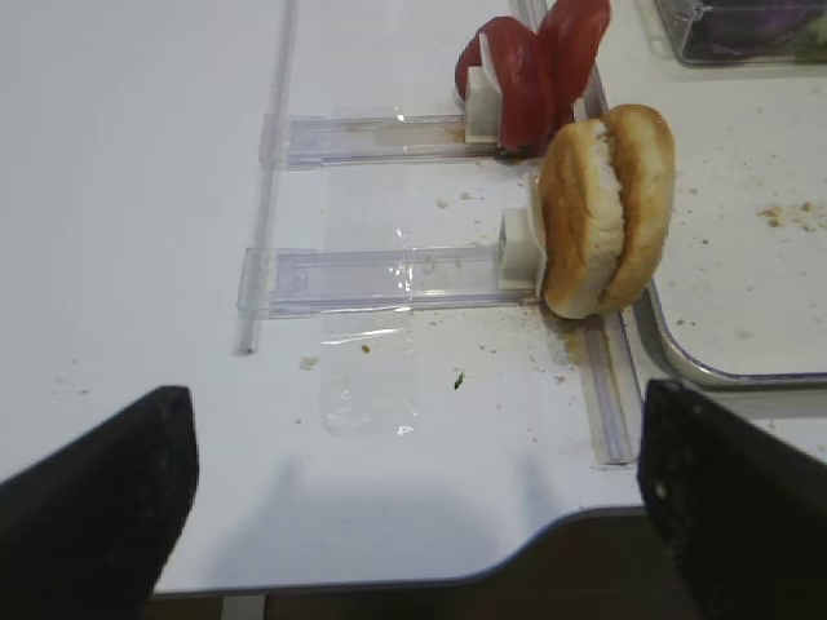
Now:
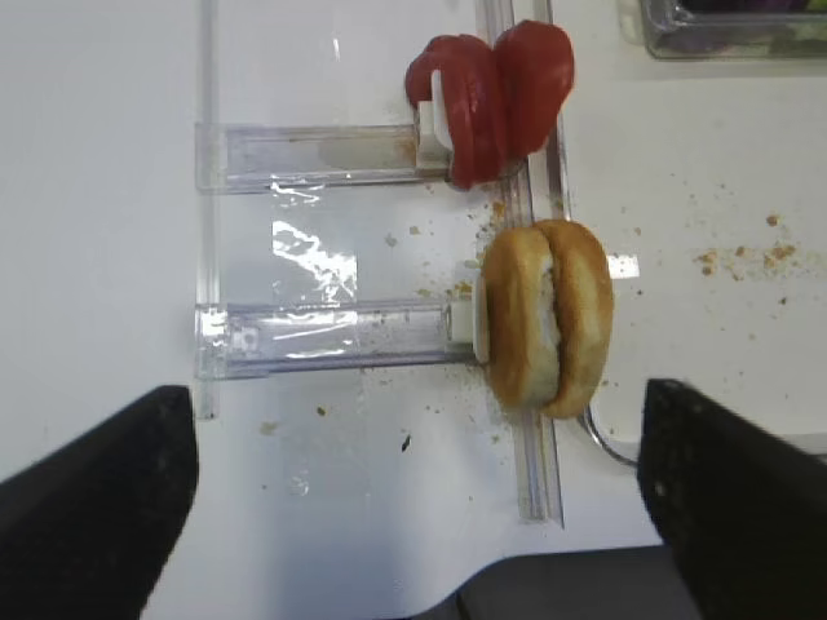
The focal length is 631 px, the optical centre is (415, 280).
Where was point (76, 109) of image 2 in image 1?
[165, 110]
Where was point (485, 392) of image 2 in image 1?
[545, 334]
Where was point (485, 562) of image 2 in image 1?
[558, 515]
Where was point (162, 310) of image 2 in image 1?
[214, 257]
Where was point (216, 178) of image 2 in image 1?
[279, 155]
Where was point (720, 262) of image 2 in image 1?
[786, 216]
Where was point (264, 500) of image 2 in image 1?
[297, 435]
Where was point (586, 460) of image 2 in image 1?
hidden
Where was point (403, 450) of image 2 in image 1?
[456, 387]
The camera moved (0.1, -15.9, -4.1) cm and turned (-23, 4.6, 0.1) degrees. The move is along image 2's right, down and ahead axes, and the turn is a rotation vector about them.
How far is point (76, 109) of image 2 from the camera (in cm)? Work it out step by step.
In image 1: (165, 110)
Lens distortion: small
Corrected for the turn = (165, 110) rotated by (23, -4.6, -0.1) degrees = (36, -230)
Shift in y = -230 - 109 = -339 px
Pixels from centre = -230 - 280 = -510 px
Depth = (focal length * move down - pixels from centre * move ahead) / shift = (631 * (-15.9) - (-510) * (-4.1)) / (-339) = (-10032.9 - 2091) / (-339) = -12123.9 / (-339) = 35.8 cm
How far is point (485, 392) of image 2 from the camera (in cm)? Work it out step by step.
In image 1: (545, 334)
Lens distortion: small
Corrected for the turn = (545, 334) rotated by (23, -4.6, -0.1) degrees = (497, 74)
Shift in y = 74 - 392 = -318 px
Pixels from centre = 74 - 280 = -206 px
Depth = (focal length * move down - pixels from centre * move ahead) / shift = (631 * (-15.9) - (-206) * (-4.1)) / (-318) = (-10032.9 - 844.6) / (-318) = -10877.5 / (-318) = 34.2 cm
